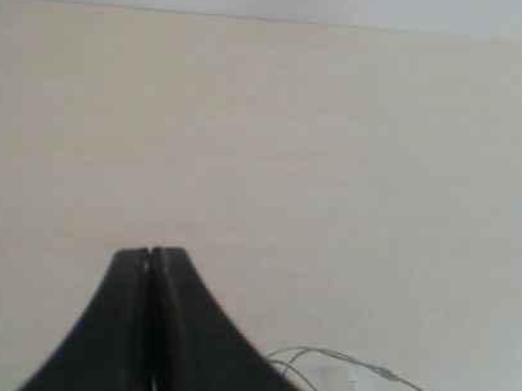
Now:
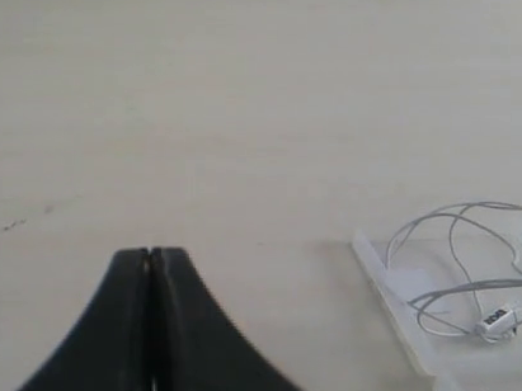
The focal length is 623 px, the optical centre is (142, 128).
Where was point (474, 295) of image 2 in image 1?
out of view
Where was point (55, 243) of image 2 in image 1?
out of view
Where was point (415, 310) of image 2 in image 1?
out of view
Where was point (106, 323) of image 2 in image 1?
on the gripper
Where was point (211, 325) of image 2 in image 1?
on the gripper
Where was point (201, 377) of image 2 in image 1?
on the gripper
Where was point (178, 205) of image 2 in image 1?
[9, 335]
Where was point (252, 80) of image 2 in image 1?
[113, 146]
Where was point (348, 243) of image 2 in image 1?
out of view
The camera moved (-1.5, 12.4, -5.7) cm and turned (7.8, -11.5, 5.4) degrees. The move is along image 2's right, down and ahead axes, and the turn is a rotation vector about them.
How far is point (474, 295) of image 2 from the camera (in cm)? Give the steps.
Same point in image 1: out of view, so can't triangulate
Estimated depth ≈ 35.3 cm
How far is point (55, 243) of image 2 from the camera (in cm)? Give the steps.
Same point in image 1: out of view, so can't triangulate
Estimated depth ≈ 37.8 cm
